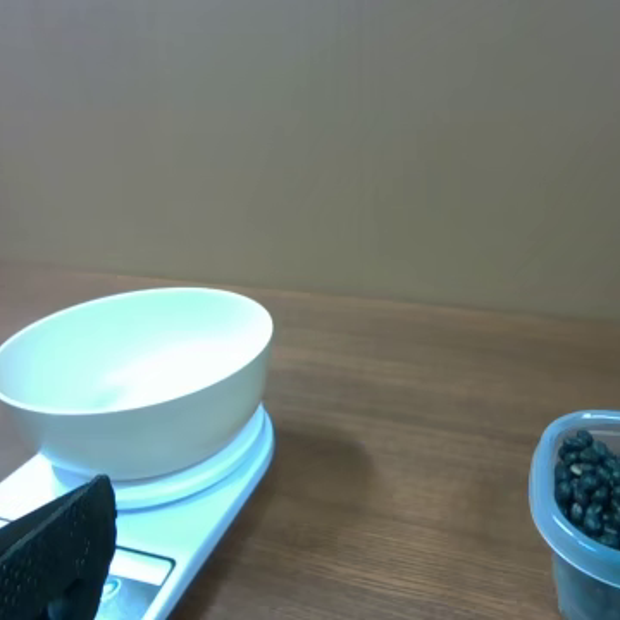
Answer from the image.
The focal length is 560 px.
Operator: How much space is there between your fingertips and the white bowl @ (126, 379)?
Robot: 36.2 centimetres.
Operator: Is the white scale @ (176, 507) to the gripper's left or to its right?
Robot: Left.
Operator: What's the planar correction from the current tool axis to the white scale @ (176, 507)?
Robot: Left: 12.4 centimetres, down: 16.8 centimetres.
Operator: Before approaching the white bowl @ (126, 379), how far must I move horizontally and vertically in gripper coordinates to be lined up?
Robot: Left: 19.1 centimetres, down: 14.3 centimetres.
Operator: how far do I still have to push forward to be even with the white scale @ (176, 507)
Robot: 17.3 centimetres.
